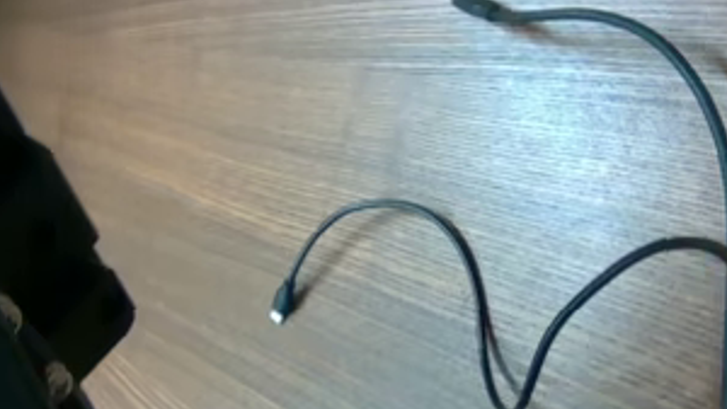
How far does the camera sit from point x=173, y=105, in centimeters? Depth: 53.8 cm.
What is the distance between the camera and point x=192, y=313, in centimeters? Looks like 48.8 cm.
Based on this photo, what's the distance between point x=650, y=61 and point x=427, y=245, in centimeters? That's roughly 12.0 cm.
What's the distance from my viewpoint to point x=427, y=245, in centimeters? Depth: 35.3 cm.
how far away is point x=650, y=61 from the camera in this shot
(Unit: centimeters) The camera is 29.0 cm from point x=650, y=61.
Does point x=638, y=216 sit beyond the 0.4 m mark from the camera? no
